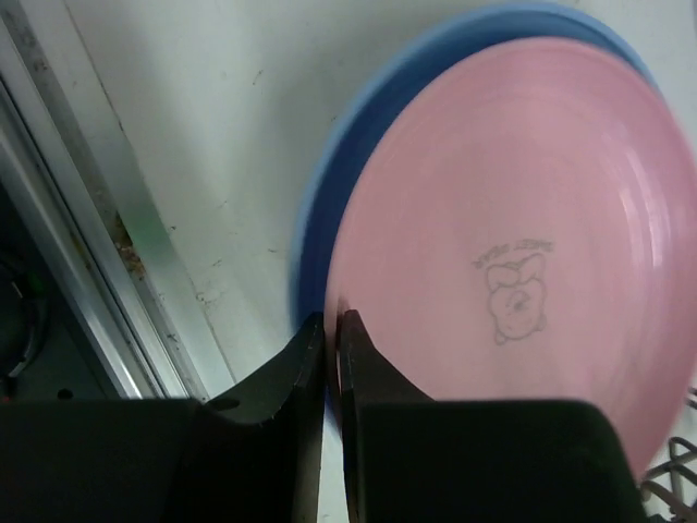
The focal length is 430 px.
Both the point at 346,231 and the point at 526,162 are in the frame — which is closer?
the point at 346,231

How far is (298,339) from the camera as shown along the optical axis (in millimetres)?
113

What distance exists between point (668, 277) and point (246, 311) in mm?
209

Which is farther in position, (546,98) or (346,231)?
(546,98)

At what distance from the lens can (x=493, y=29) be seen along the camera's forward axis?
0.587 feet

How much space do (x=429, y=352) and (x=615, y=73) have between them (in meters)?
0.14

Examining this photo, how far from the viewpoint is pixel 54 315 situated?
0.18 meters

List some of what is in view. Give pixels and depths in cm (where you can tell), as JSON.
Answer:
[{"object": "blue plate", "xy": [349, 186]}, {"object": "pink plate", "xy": [513, 240], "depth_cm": 19.2}]

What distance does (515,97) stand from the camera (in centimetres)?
16.8

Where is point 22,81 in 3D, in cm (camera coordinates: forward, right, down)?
(16.1, -12.4, -6.9)

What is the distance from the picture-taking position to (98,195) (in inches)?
6.88

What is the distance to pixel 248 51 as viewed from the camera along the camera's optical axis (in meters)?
0.17

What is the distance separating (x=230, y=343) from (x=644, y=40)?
240mm

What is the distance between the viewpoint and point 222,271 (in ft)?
0.62

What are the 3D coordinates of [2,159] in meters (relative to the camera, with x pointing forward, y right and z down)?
(0.165, -0.135, -0.041)

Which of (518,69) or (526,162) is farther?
(526,162)

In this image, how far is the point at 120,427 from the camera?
3.2cm

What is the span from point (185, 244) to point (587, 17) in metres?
0.20
